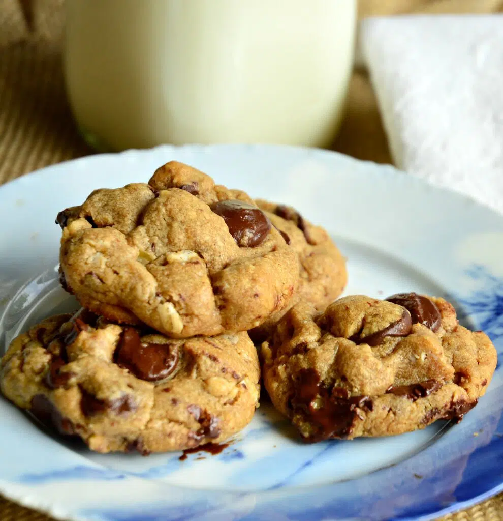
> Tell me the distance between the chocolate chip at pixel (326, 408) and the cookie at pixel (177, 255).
0.052 meters
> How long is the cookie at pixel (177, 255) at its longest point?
0.058 meters
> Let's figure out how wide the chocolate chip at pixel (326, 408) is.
0.016 meters
